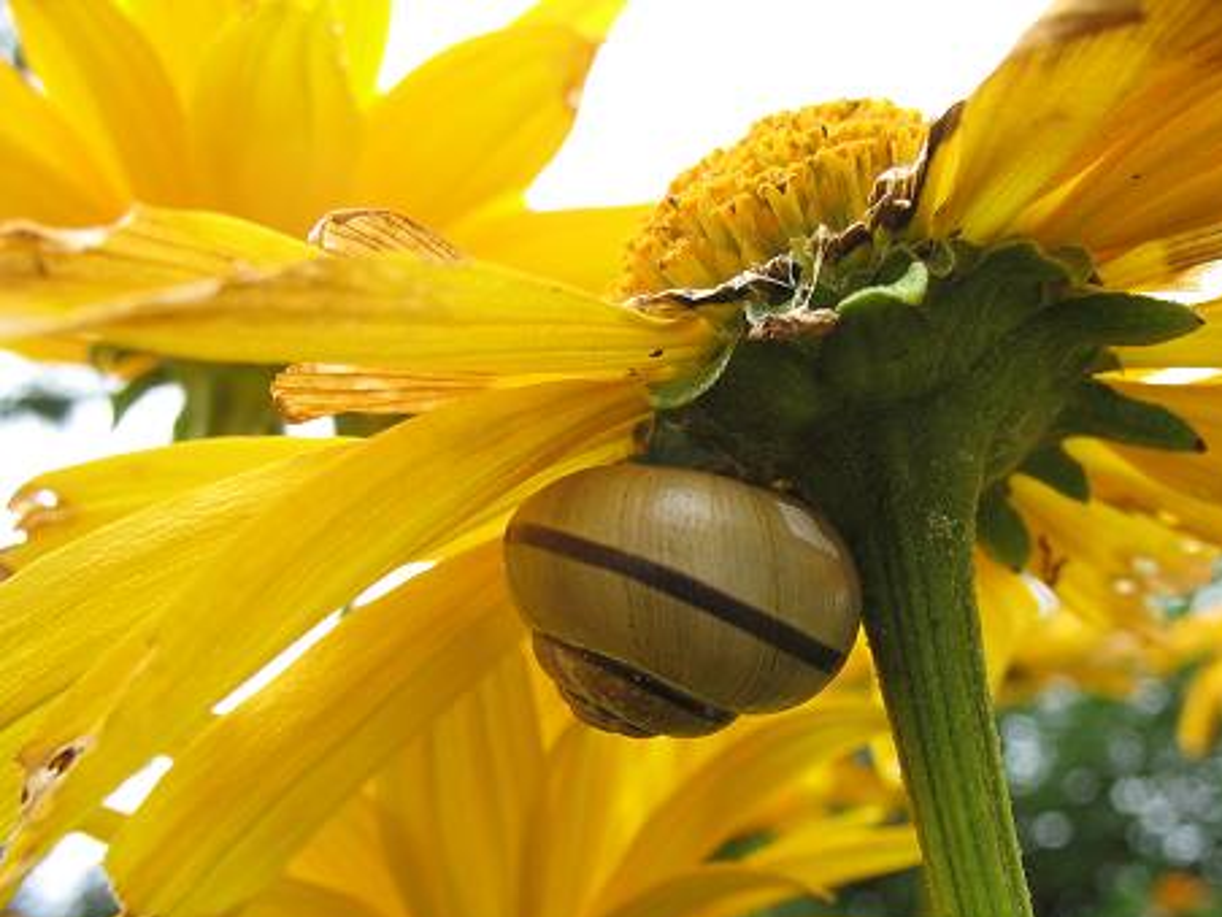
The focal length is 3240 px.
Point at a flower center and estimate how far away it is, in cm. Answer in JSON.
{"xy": [771, 193], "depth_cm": 18.8}
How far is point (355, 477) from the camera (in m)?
0.167
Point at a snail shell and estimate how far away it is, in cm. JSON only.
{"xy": [679, 596], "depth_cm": 16.8}
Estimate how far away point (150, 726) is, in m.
0.158
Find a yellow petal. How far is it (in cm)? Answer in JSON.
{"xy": [306, 747], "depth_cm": 17.6}
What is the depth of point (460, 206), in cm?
25.0
